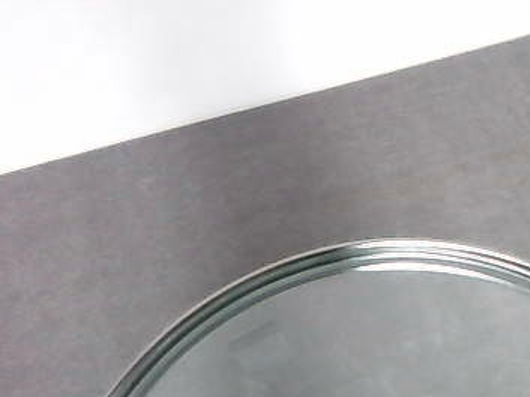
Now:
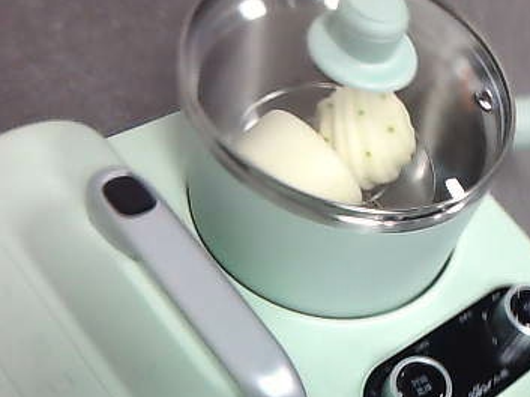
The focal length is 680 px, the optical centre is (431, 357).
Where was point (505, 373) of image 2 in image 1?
out of view
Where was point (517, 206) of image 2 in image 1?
out of view
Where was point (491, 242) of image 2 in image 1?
out of view
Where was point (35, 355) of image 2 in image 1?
out of view
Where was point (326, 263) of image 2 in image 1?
out of view
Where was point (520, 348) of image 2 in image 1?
out of view
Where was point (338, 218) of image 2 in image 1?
out of view
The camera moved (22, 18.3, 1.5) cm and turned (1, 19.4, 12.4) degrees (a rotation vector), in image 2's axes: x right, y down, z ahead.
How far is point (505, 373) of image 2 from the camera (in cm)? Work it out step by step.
Same point in image 1: out of view, so can't triangulate
Estimated depth ≈ 37.9 cm
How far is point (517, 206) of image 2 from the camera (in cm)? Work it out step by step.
Same point in image 1: out of view, so can't triangulate
Estimated depth ≈ 51.4 cm
